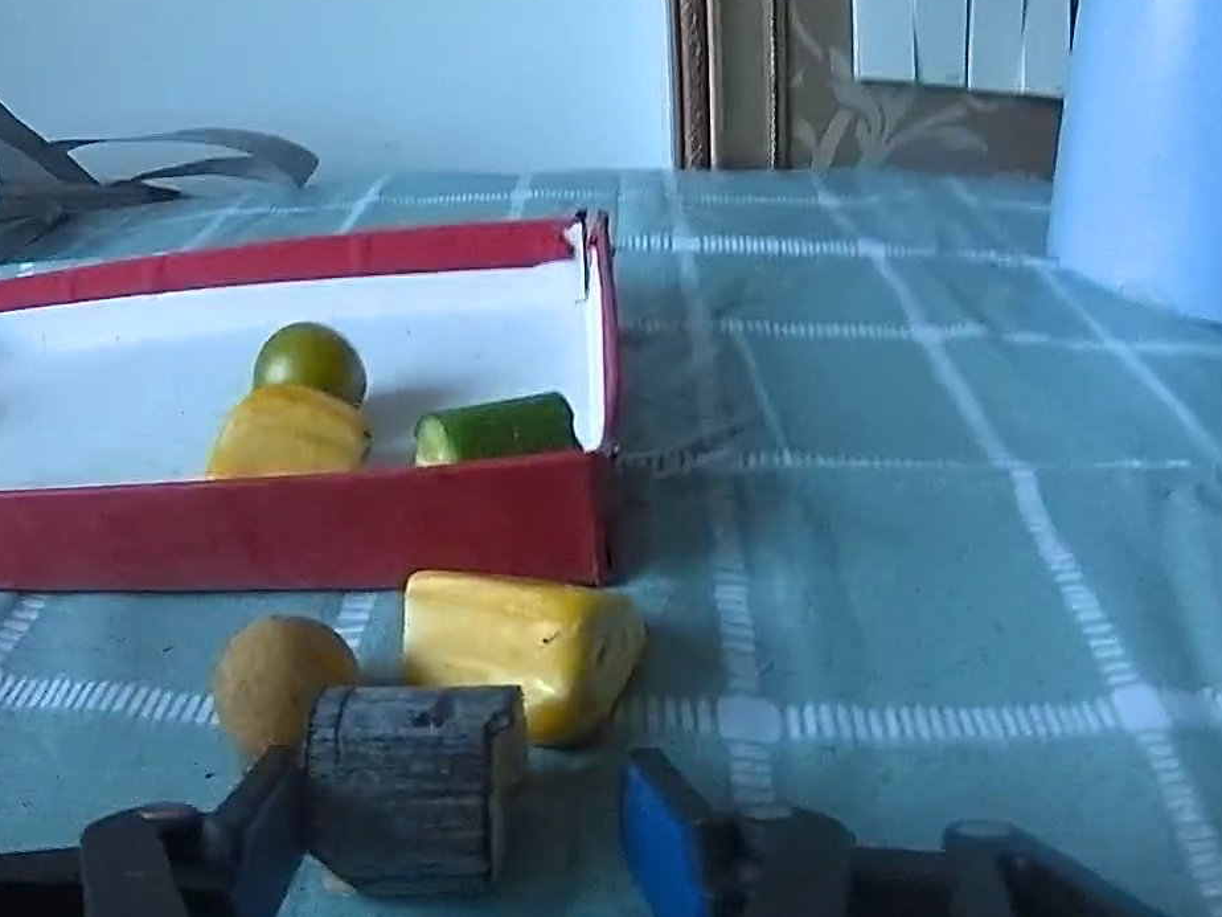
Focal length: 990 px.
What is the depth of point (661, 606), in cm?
22.6
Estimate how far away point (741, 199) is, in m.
0.53
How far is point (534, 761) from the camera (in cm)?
18.6
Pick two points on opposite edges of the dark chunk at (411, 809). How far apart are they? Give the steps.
True size ≈ 3.5 cm
Opposite edges: (410, 898), (413, 687)
Apparent size = sqrt((413 - 410)^2 + (898 - 687)^2) = 211 px
